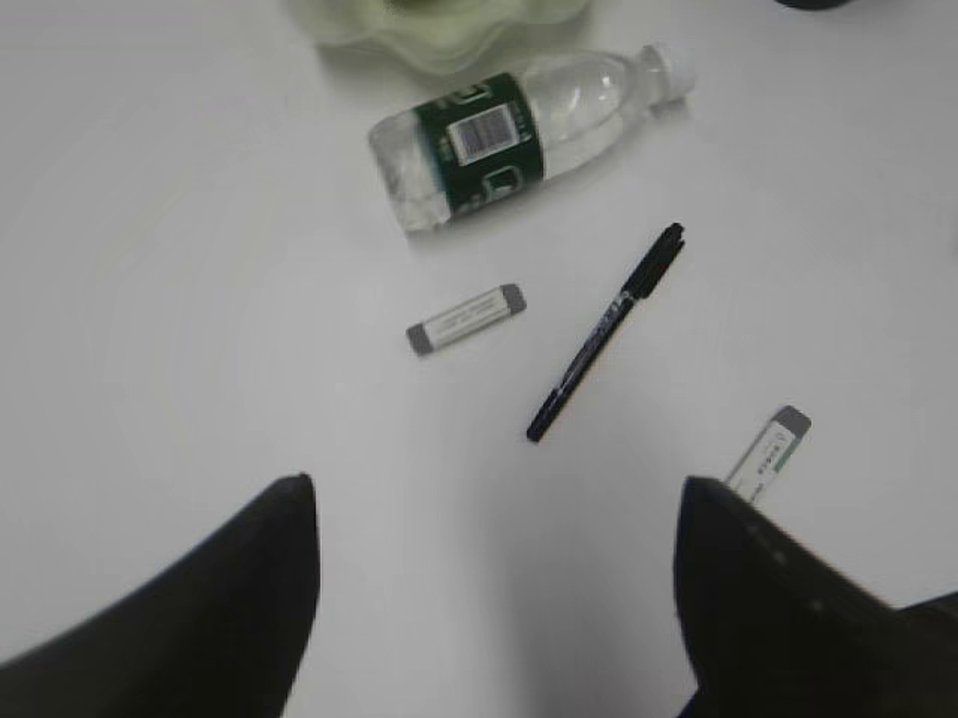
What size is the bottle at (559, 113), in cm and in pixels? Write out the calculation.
Real span ≈ 17.2 cm
Edges: (385, 183), (688, 62)
Span in the image = √((688 - 385)² + (183 - 62)²) = 326 px
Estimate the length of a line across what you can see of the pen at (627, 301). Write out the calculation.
Real span ≈ 14.0 cm
Edges: (528, 437), (682, 227)
Span in the image = √((682 - 528)² + (437 - 227)²) = 260 px
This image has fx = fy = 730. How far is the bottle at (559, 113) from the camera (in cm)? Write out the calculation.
Depth = focal length · real span / span in the image = 730 · 17.2 / 326 = 38.5 cm
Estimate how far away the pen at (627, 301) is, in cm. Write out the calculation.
Depth = focal length · real span / span in the image = 730 · 14.0 / 260 = 39.3 cm
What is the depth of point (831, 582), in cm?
8.6
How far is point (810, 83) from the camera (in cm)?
42.5
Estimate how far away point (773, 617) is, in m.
0.085
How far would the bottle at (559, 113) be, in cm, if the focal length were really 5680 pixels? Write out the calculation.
Depth = focal length · real span / span in the image = 5680 · 17.2 / 326 = 299.7 cm
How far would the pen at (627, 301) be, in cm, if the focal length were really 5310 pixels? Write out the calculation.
Depth = focal length · real span / span in the image = 5310 · 14.0 / 260 = 285.9 cm
